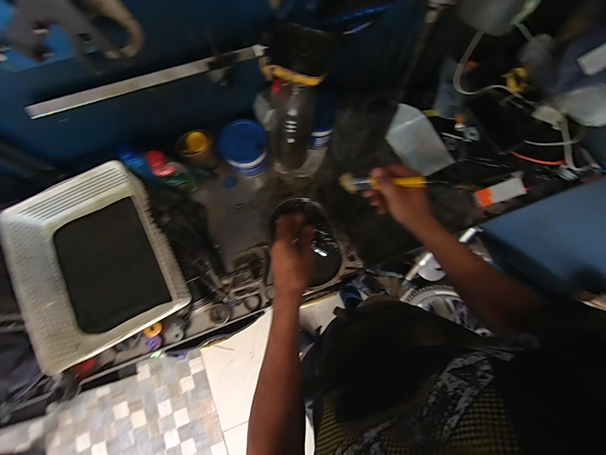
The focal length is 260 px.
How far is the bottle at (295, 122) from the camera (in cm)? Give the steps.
Endpoints: (293, 85), (289, 171)
Real size ≈ 18.4 cm
Apparent size = √((293 - 289)² + (171 - 85)²) = 86 px
Depth = focal length × real size / apparent size = 260 × 18.4 / 86 = 55.6 cm
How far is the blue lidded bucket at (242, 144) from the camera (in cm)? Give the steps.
Endpoints: (244, 119), (244, 176)
Real size ≈ 13.5 cm
Apparent size = 176 - 119 = 57 px
Depth = focal length × real size / apparent size = 260 × 13.5 / 57 = 61.6 cm
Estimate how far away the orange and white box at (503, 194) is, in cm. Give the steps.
Endpoints: (474, 201), (523, 184)
Real size ≈ 12.6 cm
Apparent size = √((523 - 474)² + (201 - 184)²) = 52 px
Depth = focal length × real size / apparent size = 260 × 12.6 / 52 = 63.0 cm
